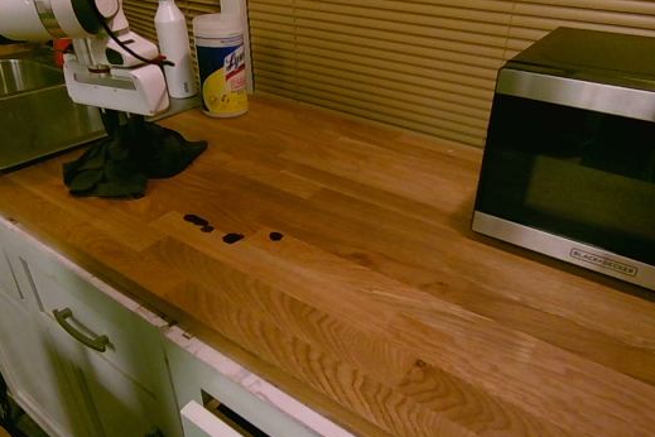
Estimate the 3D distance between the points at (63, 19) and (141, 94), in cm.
15.1
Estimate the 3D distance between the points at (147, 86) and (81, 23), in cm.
13.0
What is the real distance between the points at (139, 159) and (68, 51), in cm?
20.6
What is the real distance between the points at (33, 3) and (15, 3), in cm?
2.2
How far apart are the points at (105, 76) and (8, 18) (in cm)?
16.9
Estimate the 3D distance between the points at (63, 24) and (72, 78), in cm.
20.4
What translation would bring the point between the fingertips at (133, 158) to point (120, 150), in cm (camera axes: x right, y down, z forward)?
-2.0, -1.3, -0.6
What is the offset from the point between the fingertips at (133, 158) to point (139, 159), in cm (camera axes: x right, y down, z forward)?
1.7, 0.4, -1.7
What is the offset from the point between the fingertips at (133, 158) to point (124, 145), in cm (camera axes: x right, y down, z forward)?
-1.5, -2.2, -0.1
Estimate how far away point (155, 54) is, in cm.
76.7
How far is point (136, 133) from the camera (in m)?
0.833
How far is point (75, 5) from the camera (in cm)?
62.6
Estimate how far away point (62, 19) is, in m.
0.636
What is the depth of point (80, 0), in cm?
62.8
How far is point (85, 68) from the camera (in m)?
0.800
